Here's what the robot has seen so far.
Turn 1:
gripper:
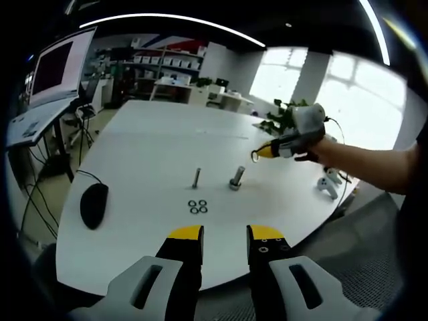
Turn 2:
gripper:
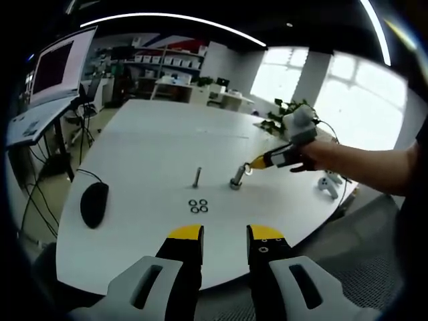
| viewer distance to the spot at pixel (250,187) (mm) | 420 |
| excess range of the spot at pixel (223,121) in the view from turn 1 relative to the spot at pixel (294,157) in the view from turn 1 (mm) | 175 |
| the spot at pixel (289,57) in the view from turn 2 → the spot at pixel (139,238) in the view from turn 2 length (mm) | 4273 |
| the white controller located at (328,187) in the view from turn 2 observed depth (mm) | 512 |
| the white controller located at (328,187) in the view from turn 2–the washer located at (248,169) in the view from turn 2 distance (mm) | 460 |
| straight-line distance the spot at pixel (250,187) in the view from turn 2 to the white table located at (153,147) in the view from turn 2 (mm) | 346 |
